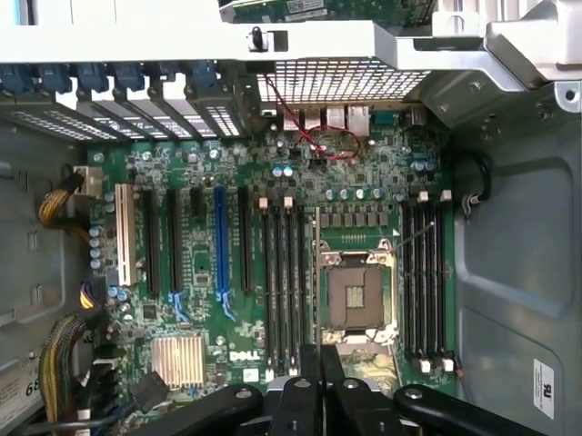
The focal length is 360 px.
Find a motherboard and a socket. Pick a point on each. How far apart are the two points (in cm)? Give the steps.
Motherboard: at (182, 182), depth ≈ 31.6 cm
Socket: at (357, 294), depth ≈ 32.1 cm
Gap across the image ≈ 18.5 cm
Depth gap = 32.1 - 31.6 = 0.5 cm
Total distance = √(gap across the image² + depth gap²) = √(18.5² + 0.5²) = 18.5 cm
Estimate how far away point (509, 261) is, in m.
0.25
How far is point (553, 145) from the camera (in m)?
0.20
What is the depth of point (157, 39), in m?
0.16
